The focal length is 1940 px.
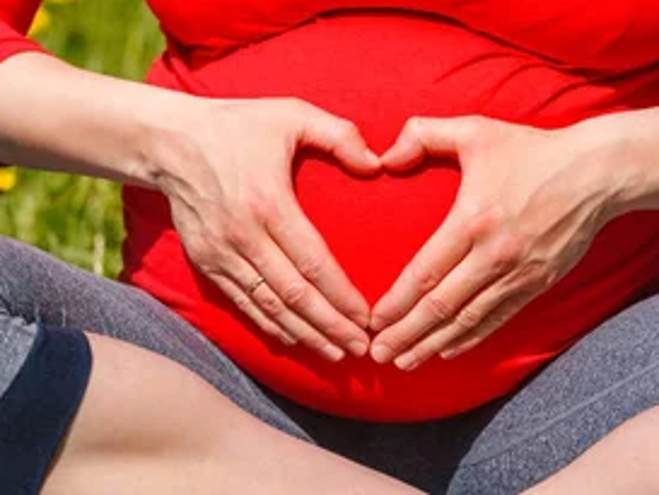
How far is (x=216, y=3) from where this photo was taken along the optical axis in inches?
67.3

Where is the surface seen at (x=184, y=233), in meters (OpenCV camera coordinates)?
(-0.12, -0.01, 1.67)

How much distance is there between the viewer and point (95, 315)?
1678mm

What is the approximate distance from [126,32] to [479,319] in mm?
2067

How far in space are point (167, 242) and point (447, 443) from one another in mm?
316

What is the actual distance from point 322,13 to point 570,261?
1.01ft

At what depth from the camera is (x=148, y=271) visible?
71.2 inches

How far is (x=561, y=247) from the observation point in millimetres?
1604

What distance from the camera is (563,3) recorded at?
5.40 ft

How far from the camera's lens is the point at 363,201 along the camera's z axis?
1.63 m

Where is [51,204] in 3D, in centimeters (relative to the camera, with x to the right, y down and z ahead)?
(-40, -6, 283)

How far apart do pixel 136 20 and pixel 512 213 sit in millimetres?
2139

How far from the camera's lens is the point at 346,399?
1.71 metres

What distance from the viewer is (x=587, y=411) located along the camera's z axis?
1.70 meters

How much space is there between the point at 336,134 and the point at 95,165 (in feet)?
0.75

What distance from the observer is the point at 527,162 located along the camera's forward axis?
1589 mm

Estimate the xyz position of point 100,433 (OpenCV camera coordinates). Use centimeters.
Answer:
(-18, 15, 156)

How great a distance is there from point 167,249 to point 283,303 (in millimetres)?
189
